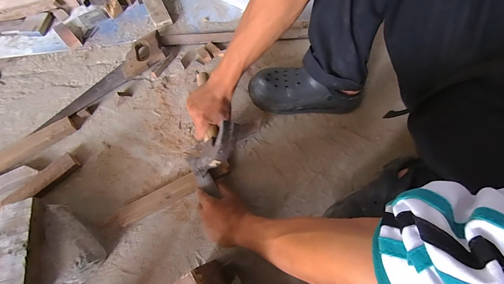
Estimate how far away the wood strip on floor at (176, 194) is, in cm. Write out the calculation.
Edges: (116, 221), (228, 164)
Physical span ~ 26.8 cm
Span in pixels = sqrt((228 - 116)**2 + (221 - 164)**2) = 126 px
Focal length ~ 230 px
Distance = focal length * physical span / span in pixels = 230 * 26.8 / 126 = 48.9 cm
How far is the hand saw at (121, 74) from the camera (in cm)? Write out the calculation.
Edges: (33, 131), (160, 48)
Physical span ~ 38.9 cm
Span in pixels = sqrt((160 - 33)**2 + (131 - 48)**2) = 152 px
Distance = focal length * physical span / span in pixels = 230 * 38.9 / 152 = 58.9 cm
